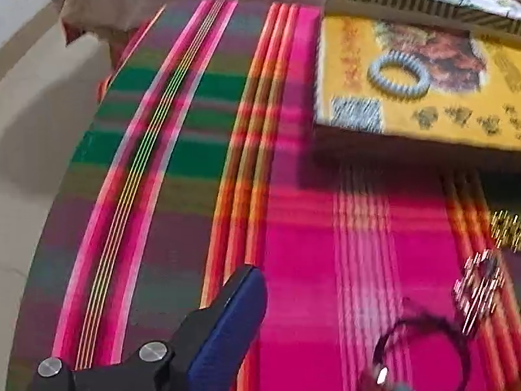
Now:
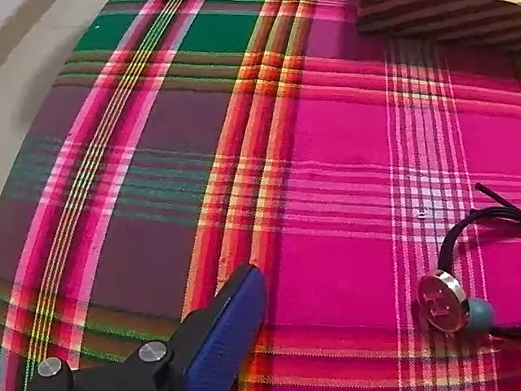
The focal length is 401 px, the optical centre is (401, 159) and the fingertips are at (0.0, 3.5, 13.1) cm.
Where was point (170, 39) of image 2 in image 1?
[156, 163]
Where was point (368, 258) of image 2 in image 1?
[322, 357]
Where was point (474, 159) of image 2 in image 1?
[404, 275]
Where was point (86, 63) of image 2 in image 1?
[84, 177]
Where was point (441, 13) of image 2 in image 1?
[381, 149]
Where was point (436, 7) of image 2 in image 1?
[376, 145]
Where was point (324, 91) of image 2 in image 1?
[285, 220]
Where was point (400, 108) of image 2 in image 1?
[346, 233]
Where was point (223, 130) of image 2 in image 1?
[208, 258]
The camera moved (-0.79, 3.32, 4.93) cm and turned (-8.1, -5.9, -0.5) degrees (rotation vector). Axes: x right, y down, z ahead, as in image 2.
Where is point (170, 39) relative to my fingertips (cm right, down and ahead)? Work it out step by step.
Match in image 1: (156, 163)
Lens distortion: too large to triangulate
Estimated depth ≈ 17.8 cm
Right of the camera ≈ -12.1 cm
Down from the camera ≈ -6.3 cm
Offset = (right, down, depth) - fingertips = (-12.1, -6.3, 17.8) - (0.0, 3.5, 13.1) = (-12.1, -9.8, 4.7) cm
Is that point where the fingertips would close? no
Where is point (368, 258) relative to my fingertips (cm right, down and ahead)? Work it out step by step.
Match in image 1: (322, 357)
Lens distortion: too large to triangulate
Estimated depth ≈ 13.3 cm
Right of the camera = (x - centre x) * depth / focal length = (368 - 401) * 13.3 / 401 = -1.1 cm
Down from the camera = (y - centre y) * depth / focal length = (258 - 159) * 13.3 / 401 = 3.3 cm
Offset = (right, down, depth) - fingertips = (-1.1, 3.3, 13.3) - (0.0, 3.5, 13.1) = (-1.1, -0.2, 0.2) cm
Is that point where the fingertips would close? yes
